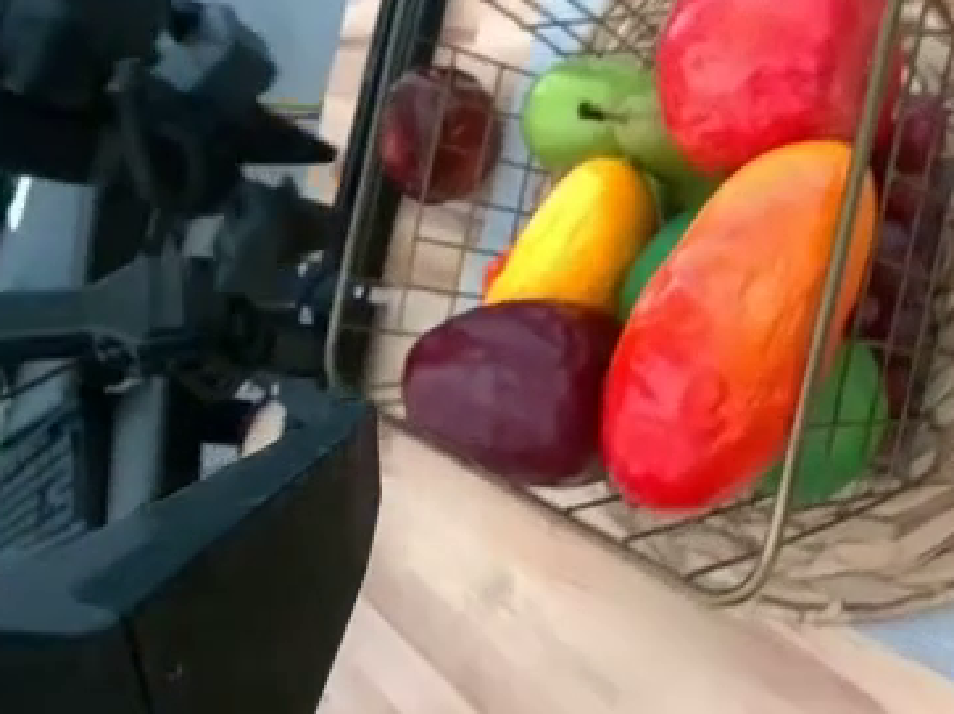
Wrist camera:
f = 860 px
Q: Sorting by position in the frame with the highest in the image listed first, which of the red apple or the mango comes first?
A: the red apple
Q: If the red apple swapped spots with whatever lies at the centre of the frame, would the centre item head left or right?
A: right
